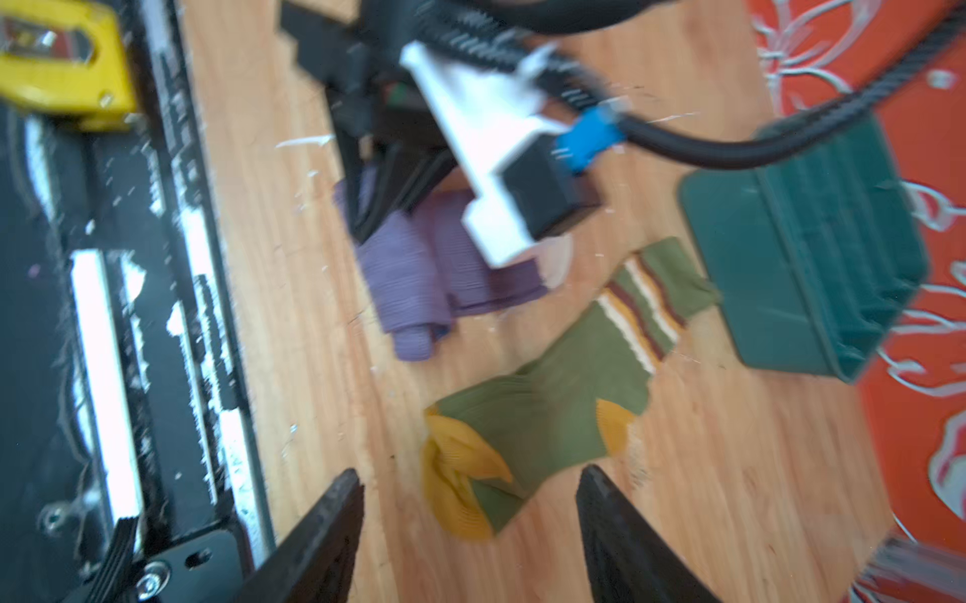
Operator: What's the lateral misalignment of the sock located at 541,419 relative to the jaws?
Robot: Right 54mm
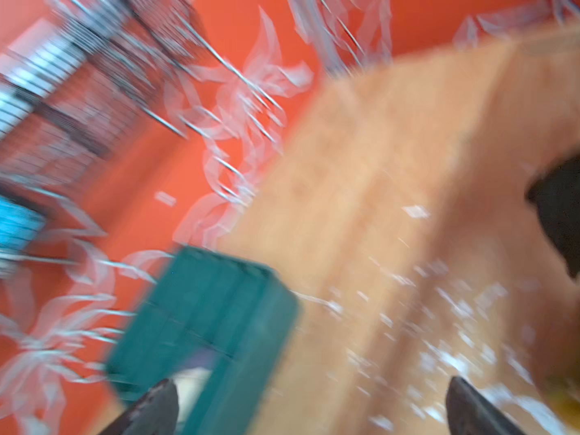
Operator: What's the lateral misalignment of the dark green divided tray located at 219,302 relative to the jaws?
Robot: Left 135mm
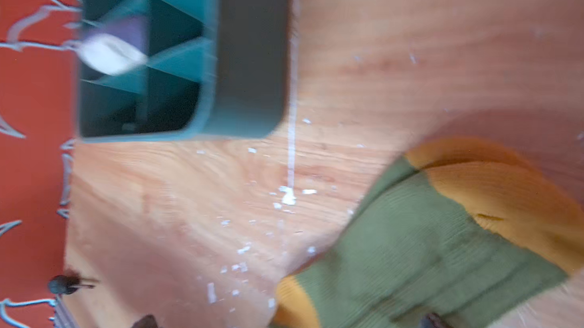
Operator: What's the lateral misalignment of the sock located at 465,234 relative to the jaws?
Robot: Right 93mm
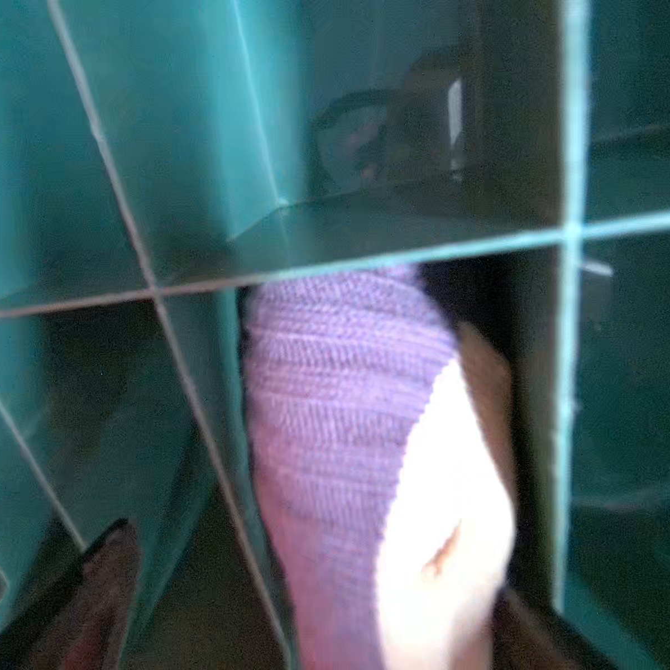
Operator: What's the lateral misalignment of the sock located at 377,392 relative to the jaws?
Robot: Right 16mm
